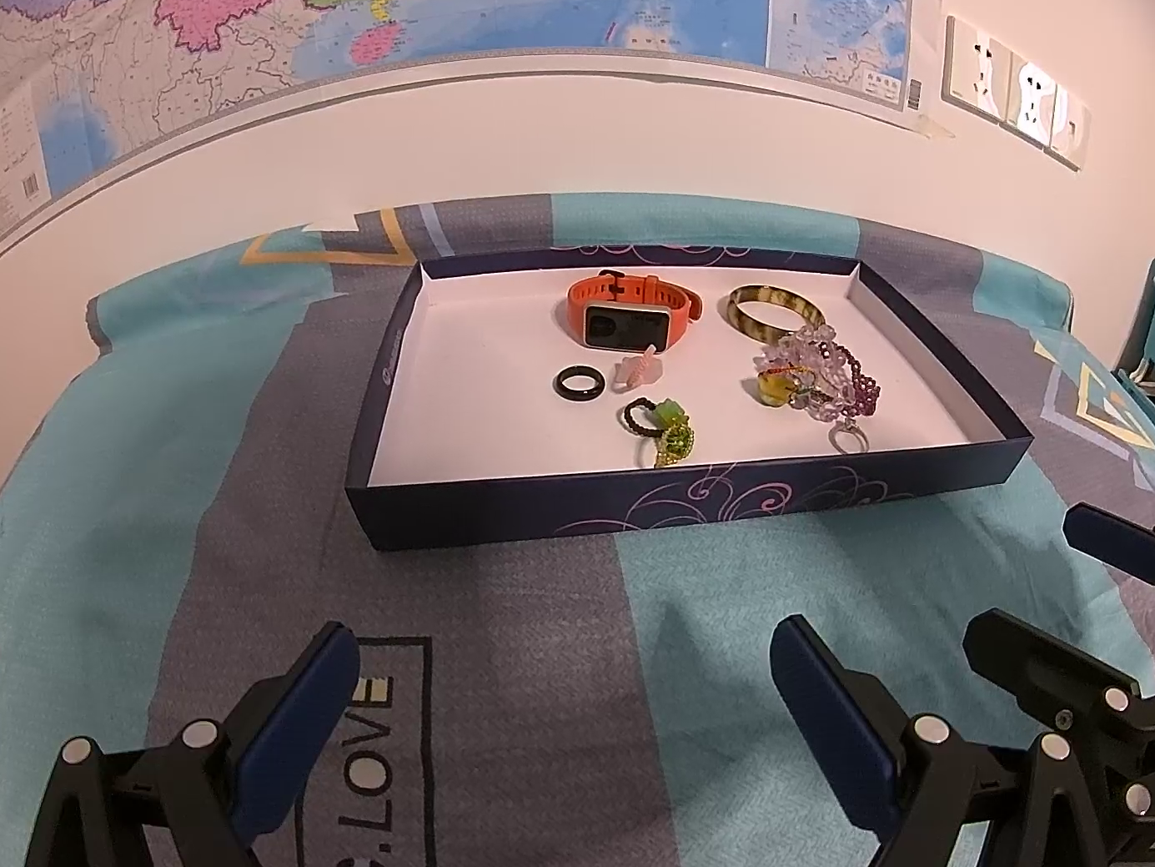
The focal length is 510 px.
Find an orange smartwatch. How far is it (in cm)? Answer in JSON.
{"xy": [627, 314], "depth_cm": 23.6}
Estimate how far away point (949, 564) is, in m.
0.160
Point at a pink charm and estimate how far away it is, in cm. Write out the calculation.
Location: (641, 370)
Endpoints: (613, 383), (660, 360)
Apparent span = √((660 − 613)² + (383 − 360)²) = 52 px
True span ≈ 2.5 cm
Depth = focal length × true span / apparent span = 510 × 2.5 / 52 = 24.5 cm
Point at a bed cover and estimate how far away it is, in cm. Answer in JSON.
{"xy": [576, 788], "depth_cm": 11.8}
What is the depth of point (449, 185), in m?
0.322
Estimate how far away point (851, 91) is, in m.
0.267
